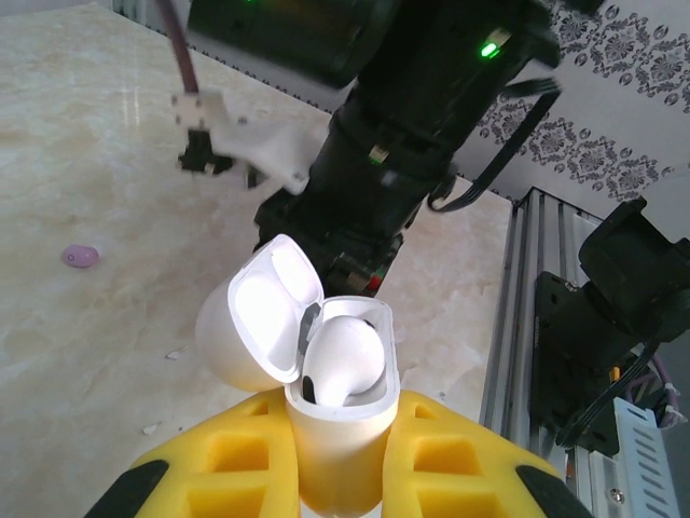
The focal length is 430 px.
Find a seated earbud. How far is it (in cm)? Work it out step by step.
Pixel: (343, 366)
Edges: (304, 361), (384, 361)
Apparent size = 384 − 304 = 80 px
Actual size ≈ 1.5 cm
Distance from the camera = focal length × actual size / apparent size = 430 × 1.5 / 80 = 8.1 cm
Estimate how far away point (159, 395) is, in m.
0.26
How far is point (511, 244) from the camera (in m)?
0.52
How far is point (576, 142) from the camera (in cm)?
58.4
